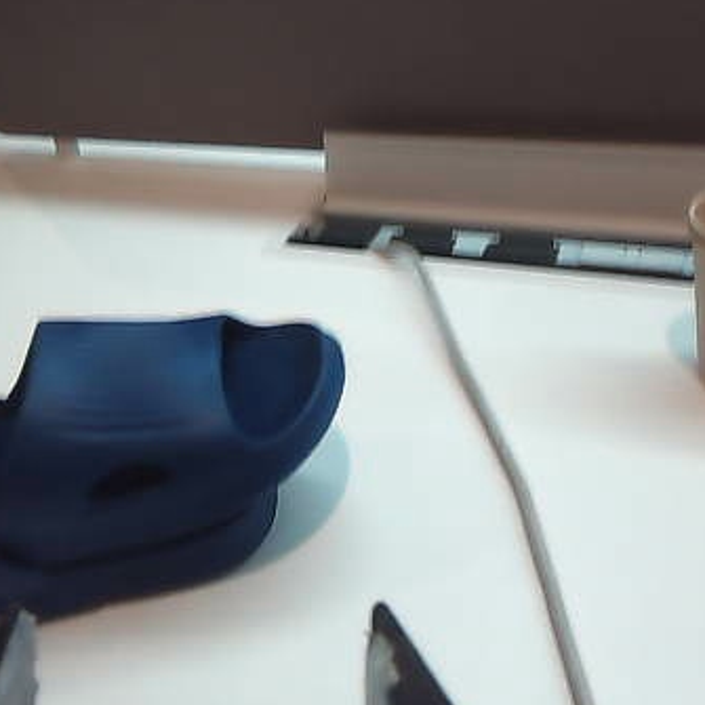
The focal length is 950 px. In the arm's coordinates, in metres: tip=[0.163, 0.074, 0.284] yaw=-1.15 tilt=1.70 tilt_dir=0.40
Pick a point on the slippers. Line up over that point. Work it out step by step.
Slippers: at (34, 478)
Spot straight below the gripper: below the picture
Error right in the picture ≈ -0.130 m
Error up in the picture ≈ 0.267 m
Picture right, in the arm's axes = (cos(yaw), sin(yaw)) = (cos(-1.15), sin(-1.15)) = (0.408, -0.913)
Picture up, in the arm's axes = (-sin(yaw), cos(yaw)) = (0.913, 0.408)
Move = error right × picture right + error up × picture up = -0.130 × (0.408, -0.913) + 0.267 × (0.913, 0.408) = (0.191, 0.228) m
Goal = tip + move = (0.163, 0.074) + (0.191, 0.228) = (0.354, 0.302) m
Length of the move = √(0.191² + 0.228²) = 0.297 m
Lined up already (within 0.02 m)? 0.297 ≥ 0.02, so no
